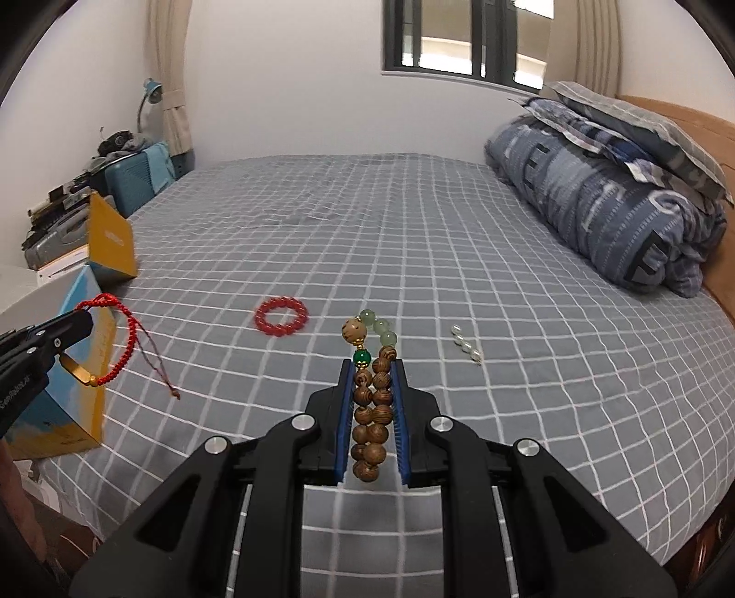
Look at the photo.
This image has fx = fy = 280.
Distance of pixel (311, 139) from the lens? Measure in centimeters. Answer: 107
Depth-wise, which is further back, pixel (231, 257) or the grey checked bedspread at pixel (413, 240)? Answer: grey checked bedspread at pixel (413, 240)
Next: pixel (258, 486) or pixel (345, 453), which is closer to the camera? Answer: pixel (258, 486)
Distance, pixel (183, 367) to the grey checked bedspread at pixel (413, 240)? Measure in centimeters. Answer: 48
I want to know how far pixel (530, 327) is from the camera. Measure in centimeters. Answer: 34
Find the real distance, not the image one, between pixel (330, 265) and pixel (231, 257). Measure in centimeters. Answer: 21
